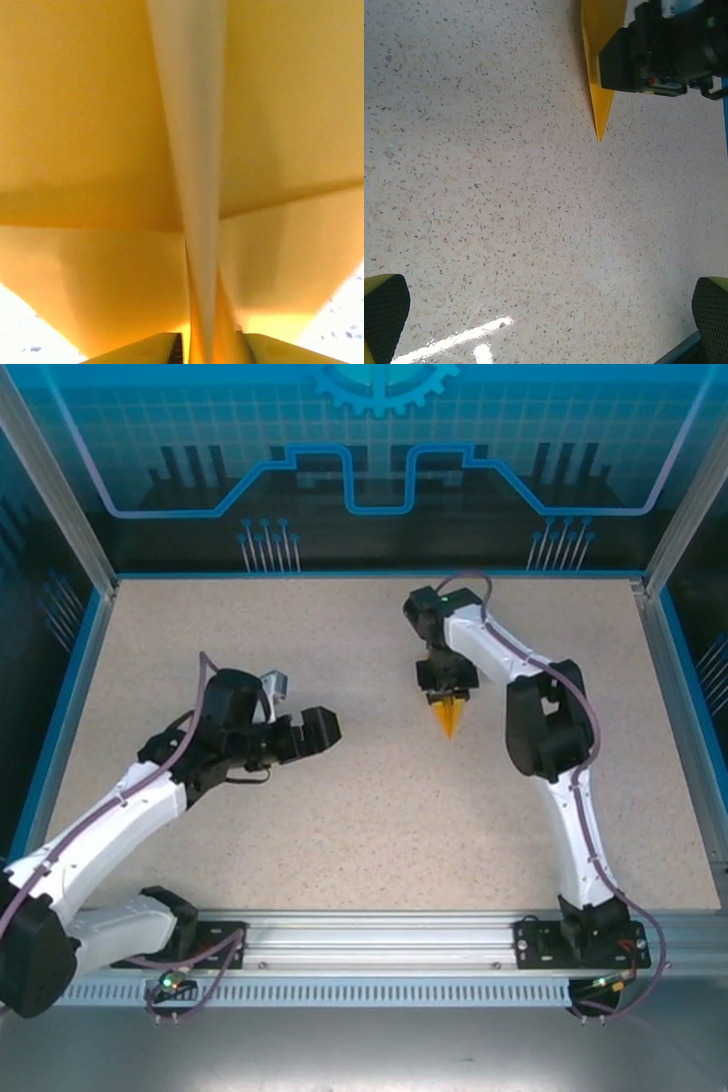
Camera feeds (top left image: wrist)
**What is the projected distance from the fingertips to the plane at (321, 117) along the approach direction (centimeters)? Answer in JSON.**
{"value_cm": 2.1}

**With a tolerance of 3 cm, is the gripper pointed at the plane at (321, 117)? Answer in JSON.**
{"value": false}

